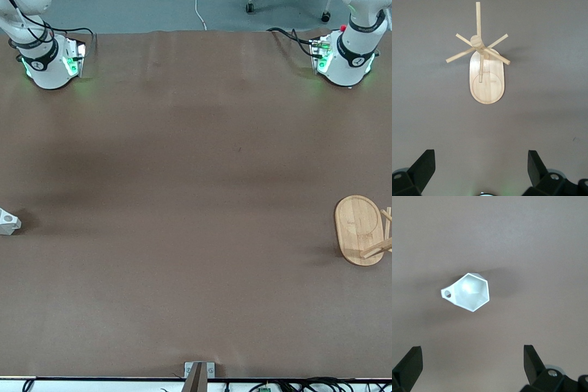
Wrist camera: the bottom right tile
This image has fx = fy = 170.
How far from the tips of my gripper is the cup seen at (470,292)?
0.313 metres

